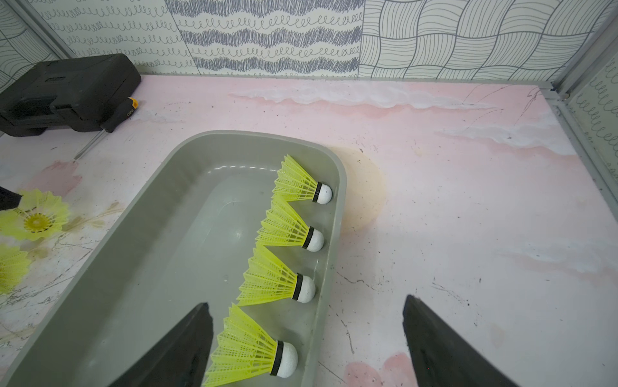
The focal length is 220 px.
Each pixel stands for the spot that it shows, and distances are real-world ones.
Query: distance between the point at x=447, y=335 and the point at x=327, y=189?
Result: approximately 9.0in
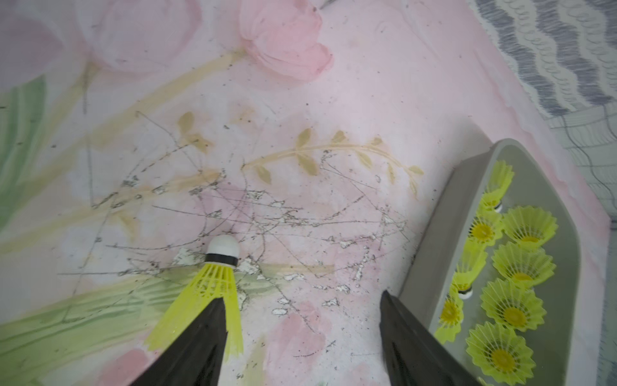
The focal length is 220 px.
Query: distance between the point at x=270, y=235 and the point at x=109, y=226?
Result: approximately 5.0in
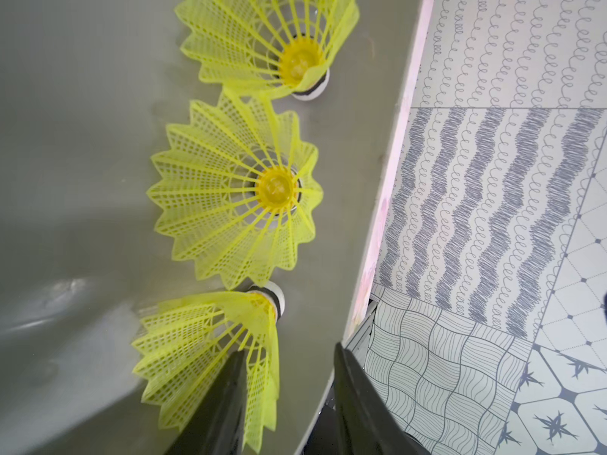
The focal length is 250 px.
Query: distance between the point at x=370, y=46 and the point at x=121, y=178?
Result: approximately 5.5in
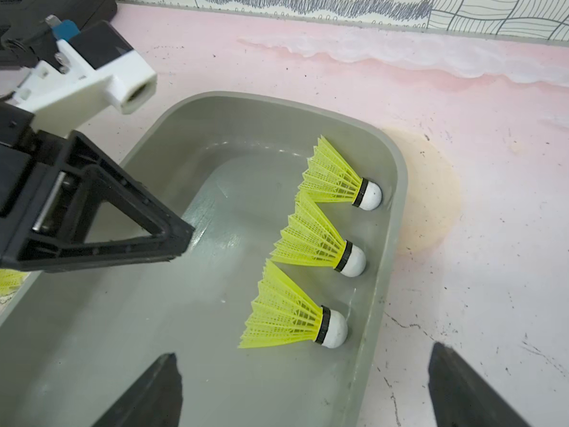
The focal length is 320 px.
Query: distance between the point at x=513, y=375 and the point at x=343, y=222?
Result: approximately 6.7in
